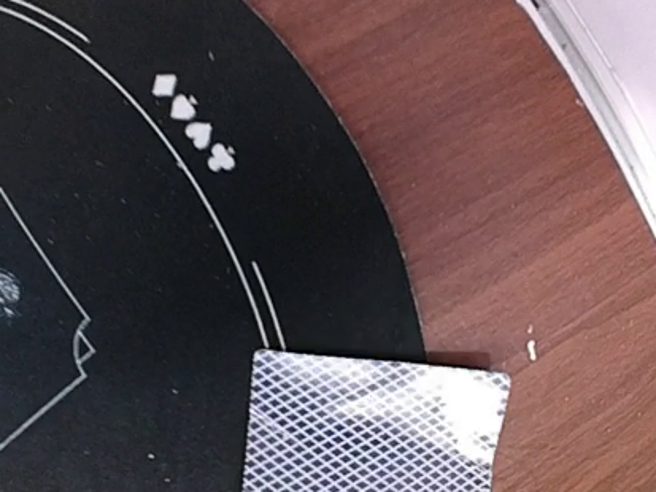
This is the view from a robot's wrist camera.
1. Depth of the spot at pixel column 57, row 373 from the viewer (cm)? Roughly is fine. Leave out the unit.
17
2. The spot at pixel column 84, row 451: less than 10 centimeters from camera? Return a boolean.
false
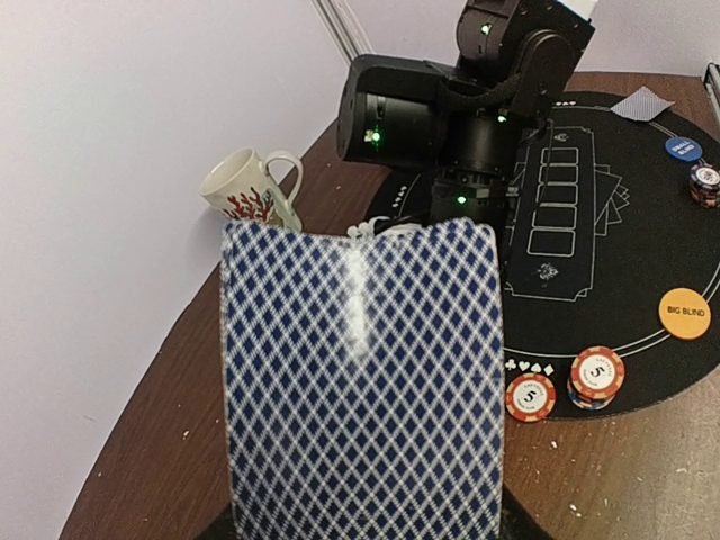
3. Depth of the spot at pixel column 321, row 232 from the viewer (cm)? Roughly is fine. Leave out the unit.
52
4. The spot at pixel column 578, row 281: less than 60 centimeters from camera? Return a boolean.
true
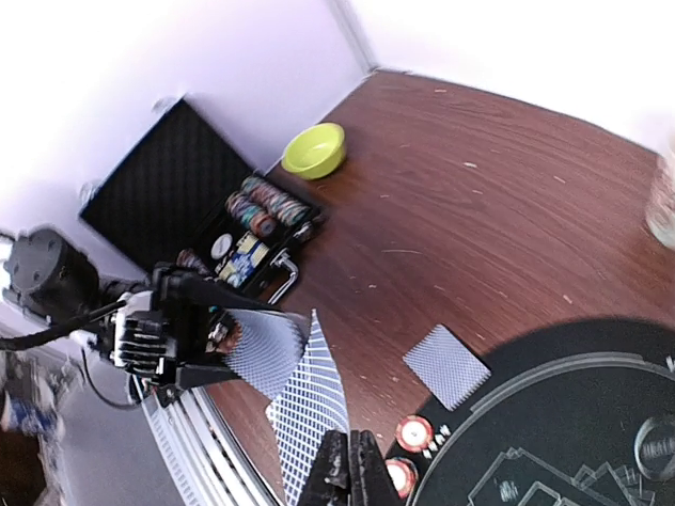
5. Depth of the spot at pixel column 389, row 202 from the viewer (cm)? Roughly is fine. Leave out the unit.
54
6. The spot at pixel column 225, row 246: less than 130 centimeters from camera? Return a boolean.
true
